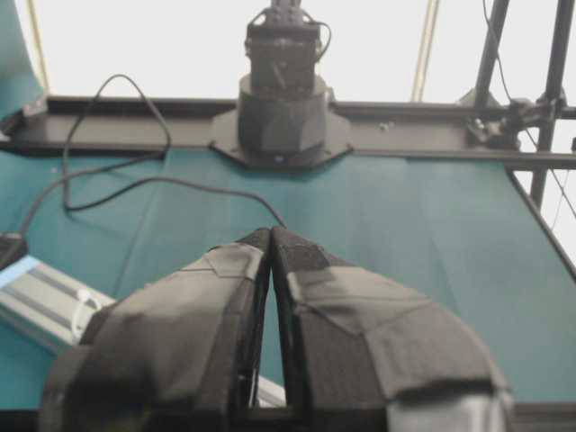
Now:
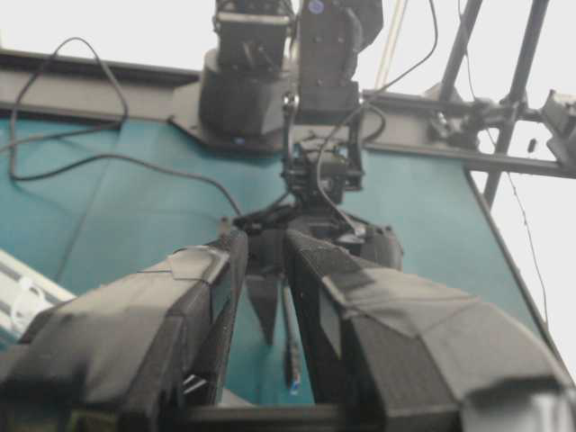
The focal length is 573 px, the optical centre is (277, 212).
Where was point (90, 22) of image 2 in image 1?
[130, 69]
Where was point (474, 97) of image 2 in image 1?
[510, 99]
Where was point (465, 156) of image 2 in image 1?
[505, 156]
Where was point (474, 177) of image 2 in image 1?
[518, 177]
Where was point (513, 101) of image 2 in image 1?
[550, 98]
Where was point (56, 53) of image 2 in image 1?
[99, 95]
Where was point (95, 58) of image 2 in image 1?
[139, 94]
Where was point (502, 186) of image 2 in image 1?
[547, 183]
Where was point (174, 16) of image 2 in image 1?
[209, 56]
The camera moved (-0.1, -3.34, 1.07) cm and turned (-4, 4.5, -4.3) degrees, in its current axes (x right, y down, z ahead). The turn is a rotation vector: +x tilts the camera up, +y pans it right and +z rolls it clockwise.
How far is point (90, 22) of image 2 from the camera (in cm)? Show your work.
Match in image 1: (130, 69)
Lens distortion: small
Without the rotation = (130, 69) rotated by (4, -4.5, 4.3) degrees = (91, 9)
Parallax in y = 9 - 22 = -13 px
Pixels from centre = 9 - 212 = -203 px
Depth = (focal length * move down - pixels from centre * move ahead) / parallax = (573 * (-3.34) - (-203) * 1.07) / (-13) = (-1913.82 - (-217.21)) / (-13) = -1696.61 / (-13) = 130.5 cm
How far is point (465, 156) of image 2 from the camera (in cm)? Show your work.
Match in image 1: (505, 156)
Lens distortion: small
Without the rotation = (505, 156) rotated by (4, -4.5, 4.3) degrees = (461, 133)
Parallax in y = 133 - 156 = -23 px
Pixels from centre = 133 - 212 = -79 px
Depth = (focal length * move down - pixels from centre * move ahead) / parallax = (573 * (-3.34) - (-79) * 1.07) / (-23) = (-1913.82 - (-84.53)) / (-23) = -1829.29 / (-23) = 79.5 cm
